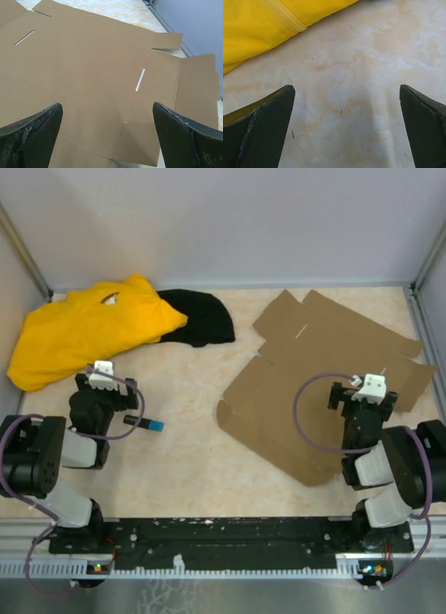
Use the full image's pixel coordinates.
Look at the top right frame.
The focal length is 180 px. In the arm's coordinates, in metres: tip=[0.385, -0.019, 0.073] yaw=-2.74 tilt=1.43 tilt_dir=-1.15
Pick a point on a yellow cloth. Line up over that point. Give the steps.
Yellow cloth: at (226, 15)
Spot straight below the gripper: (351, 111)
Offset right in the image: about -0.138 m
Offset up in the image: about 0.097 m
Image right, in the arm's axes = (cos(yaw), sin(yaw)) = (cos(-2.74), sin(-2.74)) = (-0.920, -0.391)
Image up, in the arm's axes = (-sin(yaw), cos(yaw)) = (0.391, -0.920)
Move = offset right * image right + offset up * image up = -0.138 * (-0.920, -0.391) + 0.097 * (0.391, -0.920) = (0.165, -0.035) m
Target = tip + move = (0.385, -0.019) + (0.165, -0.035) = (0.550, -0.054) m
Length of the move = sqrt(0.165^2 + (-0.035)^2) = 0.169 m
Already lined up (within 0.02 m)? 0.169 >= 0.02, so no
